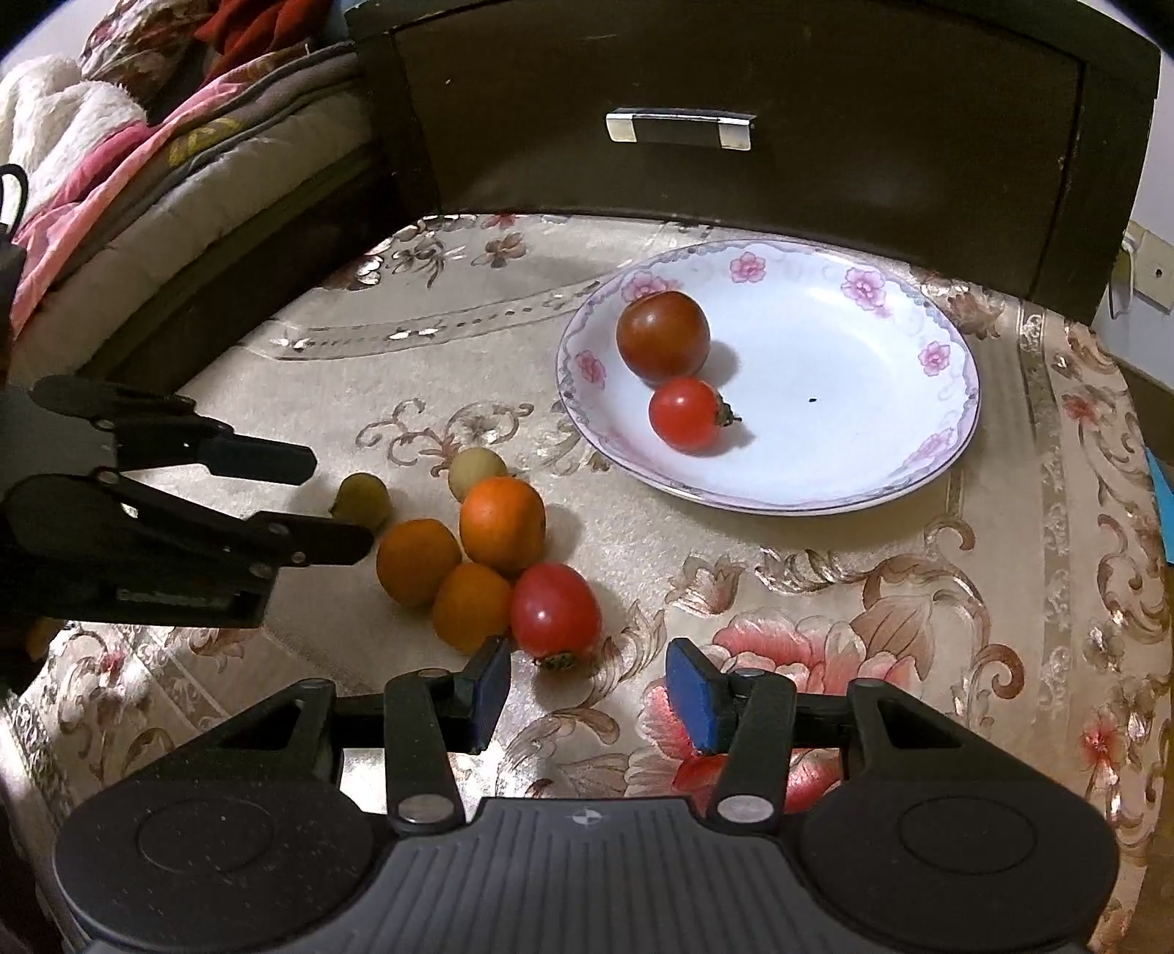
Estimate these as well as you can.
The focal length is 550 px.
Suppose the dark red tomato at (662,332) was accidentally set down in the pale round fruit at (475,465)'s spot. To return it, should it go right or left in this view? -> right
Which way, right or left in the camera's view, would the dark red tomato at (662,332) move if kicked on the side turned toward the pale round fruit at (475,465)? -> right
